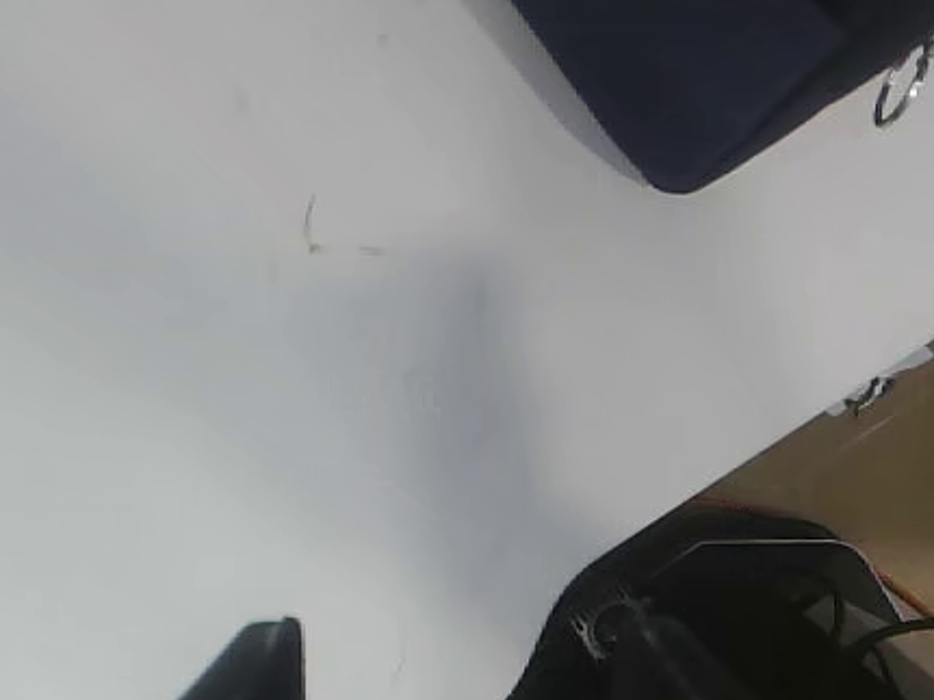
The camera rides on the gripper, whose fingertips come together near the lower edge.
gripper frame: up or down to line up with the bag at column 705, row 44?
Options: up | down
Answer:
up
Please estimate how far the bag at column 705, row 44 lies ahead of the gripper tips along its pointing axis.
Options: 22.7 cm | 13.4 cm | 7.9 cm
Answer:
22.7 cm
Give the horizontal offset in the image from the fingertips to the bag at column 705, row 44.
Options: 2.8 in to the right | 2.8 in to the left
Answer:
2.8 in to the right
